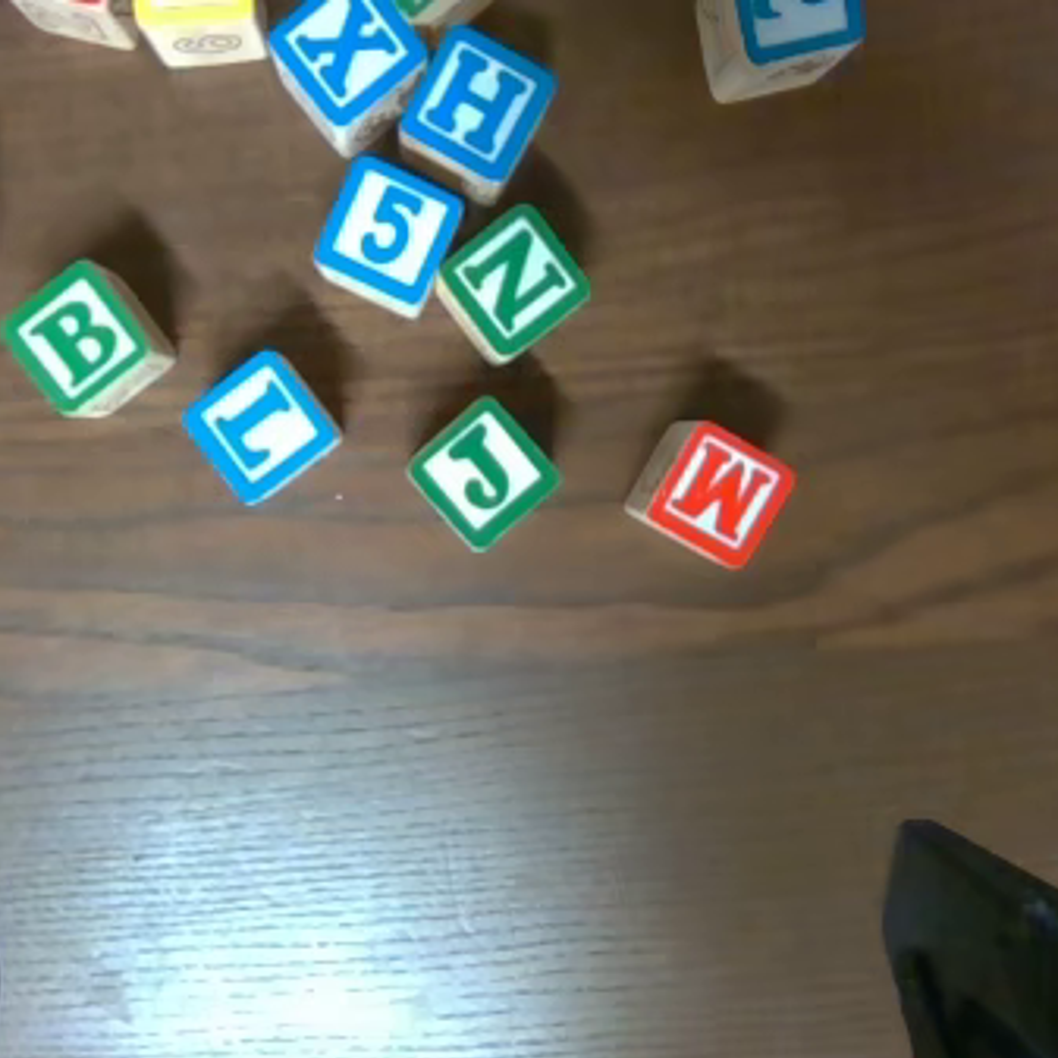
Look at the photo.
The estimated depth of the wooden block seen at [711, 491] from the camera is 10in.
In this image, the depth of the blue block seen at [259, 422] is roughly 10in.
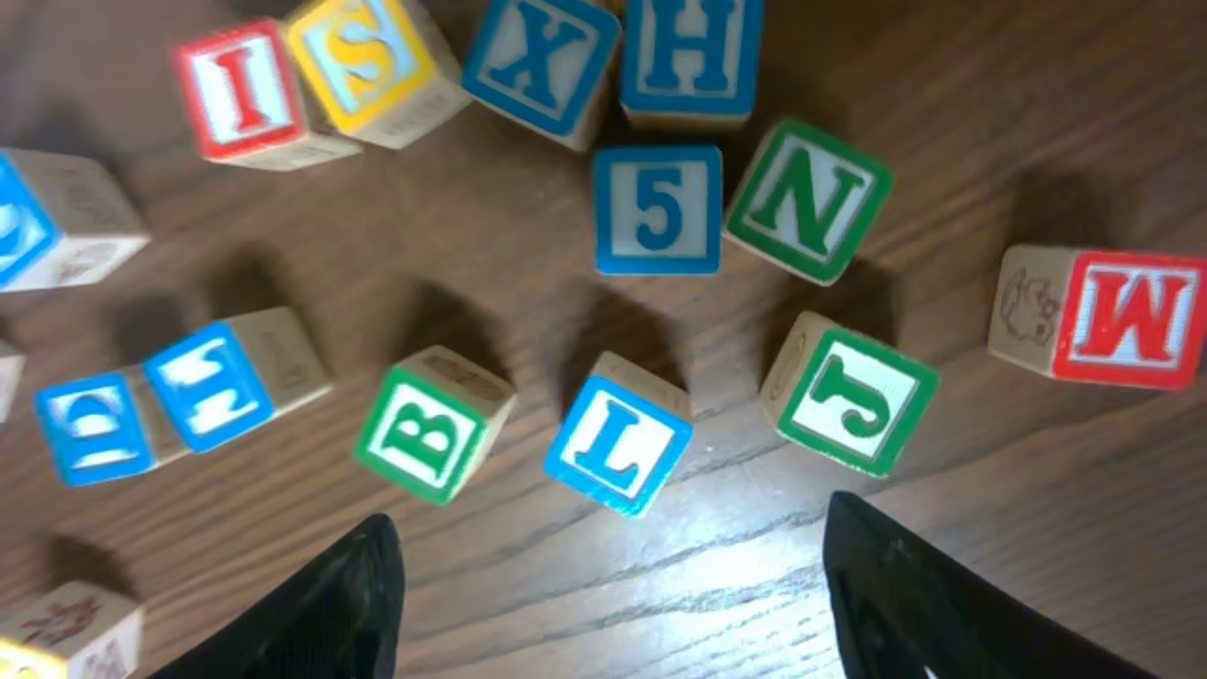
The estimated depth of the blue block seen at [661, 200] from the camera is 6in.
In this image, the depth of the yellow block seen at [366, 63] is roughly 6in.
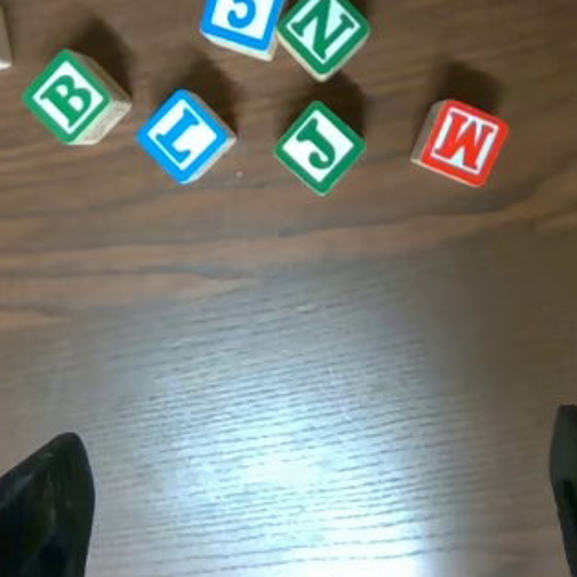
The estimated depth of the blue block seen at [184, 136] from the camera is 10in.
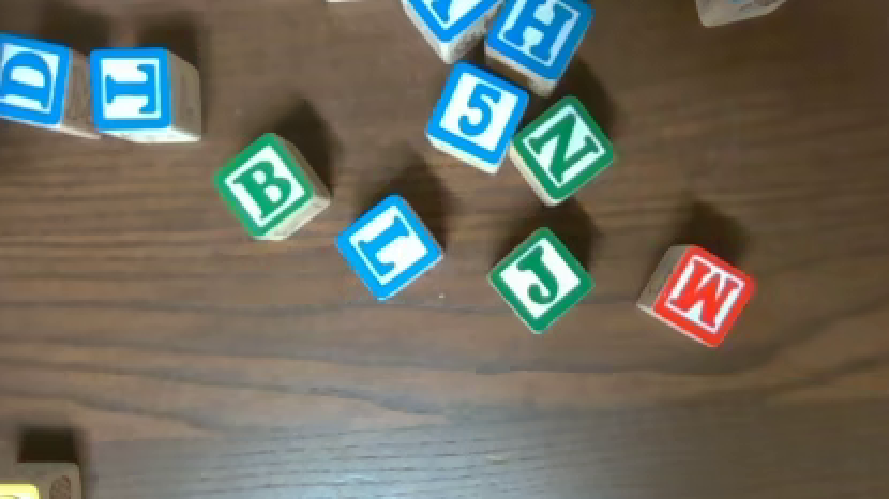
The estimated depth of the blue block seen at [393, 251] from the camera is 10in.
